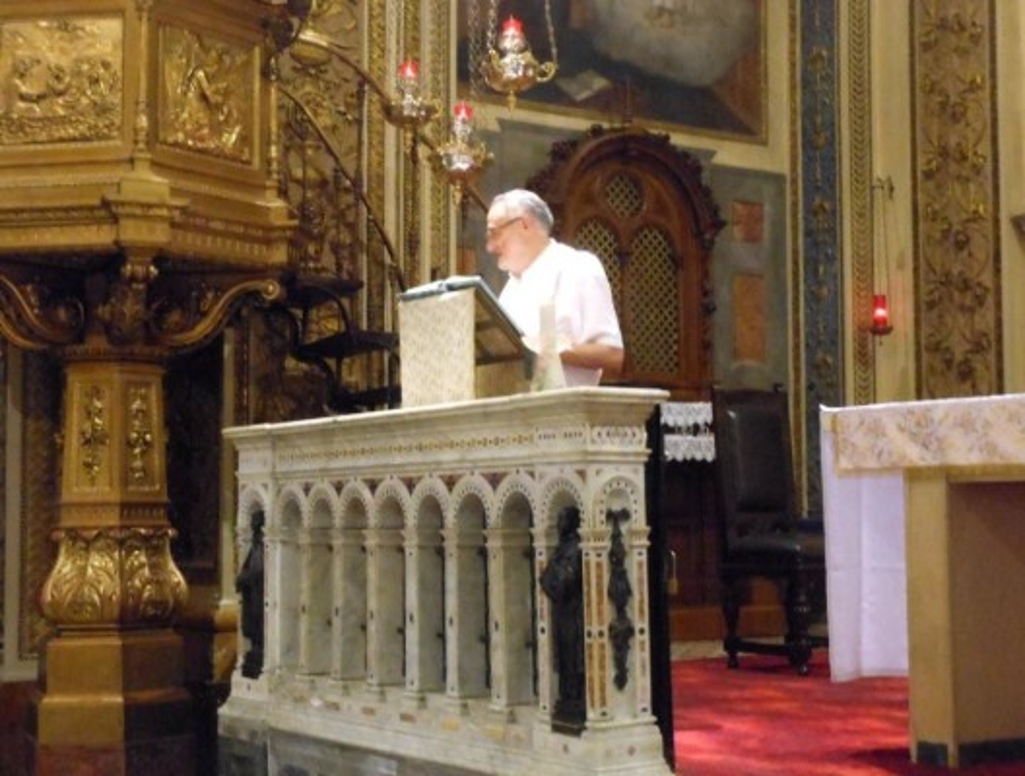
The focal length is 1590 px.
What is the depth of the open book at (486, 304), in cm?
468.4
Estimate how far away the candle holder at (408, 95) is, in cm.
720.7
